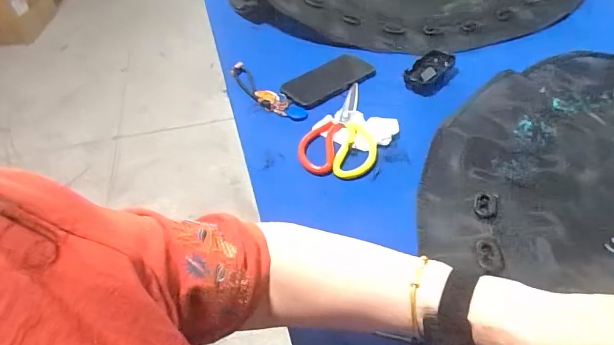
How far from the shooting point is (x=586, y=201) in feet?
1.744

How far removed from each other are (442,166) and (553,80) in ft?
0.904

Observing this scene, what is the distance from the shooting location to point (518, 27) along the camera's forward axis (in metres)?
0.865

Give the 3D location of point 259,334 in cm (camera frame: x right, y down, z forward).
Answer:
(-13.4, 45.6, 120.4)

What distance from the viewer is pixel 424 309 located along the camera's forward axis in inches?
12.62

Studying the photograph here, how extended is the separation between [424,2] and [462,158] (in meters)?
0.483

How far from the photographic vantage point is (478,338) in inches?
11.96

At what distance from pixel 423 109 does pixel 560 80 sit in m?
0.227

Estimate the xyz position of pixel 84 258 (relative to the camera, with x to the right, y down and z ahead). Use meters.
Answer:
(-0.135, 0.052, 0.260)

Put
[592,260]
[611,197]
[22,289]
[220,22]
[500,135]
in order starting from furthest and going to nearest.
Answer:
[220,22] → [500,135] → [611,197] → [592,260] → [22,289]

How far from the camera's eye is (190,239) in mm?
322

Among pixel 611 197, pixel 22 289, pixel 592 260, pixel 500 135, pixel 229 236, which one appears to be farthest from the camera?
pixel 500 135

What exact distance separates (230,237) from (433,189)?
0.306 meters

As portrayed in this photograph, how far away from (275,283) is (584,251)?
0.361m

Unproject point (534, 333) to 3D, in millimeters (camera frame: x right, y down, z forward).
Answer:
(156, 110, 292)

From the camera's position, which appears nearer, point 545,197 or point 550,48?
point 545,197

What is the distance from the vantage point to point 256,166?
0.663 metres

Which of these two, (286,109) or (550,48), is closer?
(286,109)

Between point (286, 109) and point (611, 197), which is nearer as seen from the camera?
point (611, 197)

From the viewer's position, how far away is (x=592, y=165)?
570 millimetres

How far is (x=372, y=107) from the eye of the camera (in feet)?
2.284

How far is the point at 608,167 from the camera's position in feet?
1.854

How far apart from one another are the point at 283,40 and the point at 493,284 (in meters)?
0.698
